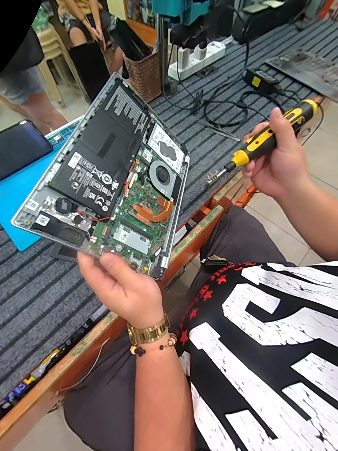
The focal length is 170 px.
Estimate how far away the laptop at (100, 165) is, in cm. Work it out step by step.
Opposite edges: (118, 74), (54, 241)
Physical size across the view ≈ 32.8 cm
Size in pixels = √((118 − 54)² + (241 − 74)²) = 179 px
Depth = focal length × physical size / size in pixels = 170 × 32.8 / 179 = 31.2 cm
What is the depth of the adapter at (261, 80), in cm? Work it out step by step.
Opposite edges: (245, 71), (277, 89)
Physical size across the view ≈ 11.6 cm
Size in pixels = √((277 − 245)² + (89 − 71)²) = 37 px
Depth = focal length × physical size / size in pixels = 170 × 11.6 / 37 = 53.3 cm
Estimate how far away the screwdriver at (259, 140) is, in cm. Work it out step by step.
Opposite edges: (206, 184), (318, 103)
Physical size across the view ≈ 22.8 cm
Size in pixels = √((318 − 206)² + (184 − 103)²) = 138 px
Depth = focal length × physical size / size in pixels = 170 × 22.8 / 138 = 28.1 cm
